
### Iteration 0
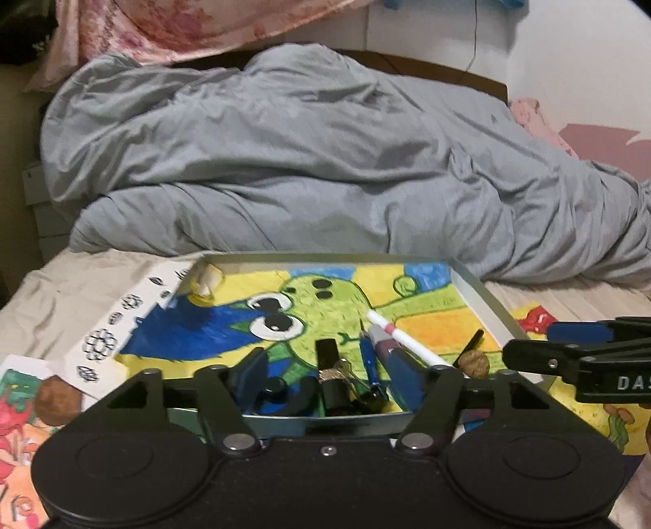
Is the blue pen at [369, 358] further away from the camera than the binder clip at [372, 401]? Yes.
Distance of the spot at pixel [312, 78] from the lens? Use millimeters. Roughly 520mm.
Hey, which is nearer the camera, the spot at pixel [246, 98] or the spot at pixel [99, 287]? The spot at pixel [99, 287].

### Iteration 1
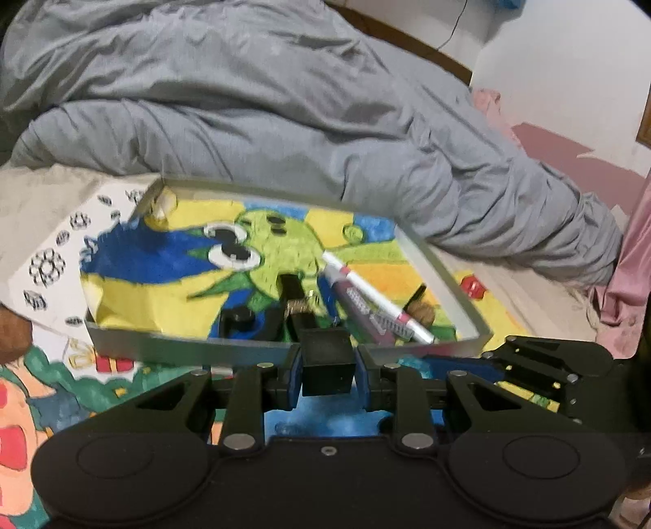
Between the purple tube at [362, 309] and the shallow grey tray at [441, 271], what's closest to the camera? The purple tube.
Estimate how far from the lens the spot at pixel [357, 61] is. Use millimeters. Roughly 471mm.
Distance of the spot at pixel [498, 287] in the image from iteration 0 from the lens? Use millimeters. Roughly 396mm.
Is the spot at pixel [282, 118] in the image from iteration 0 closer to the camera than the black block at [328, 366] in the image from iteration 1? No.
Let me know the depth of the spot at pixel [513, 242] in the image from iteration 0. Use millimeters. Roughly 389mm.
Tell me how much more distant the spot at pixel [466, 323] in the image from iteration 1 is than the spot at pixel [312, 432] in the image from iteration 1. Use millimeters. Roughly 126mm.
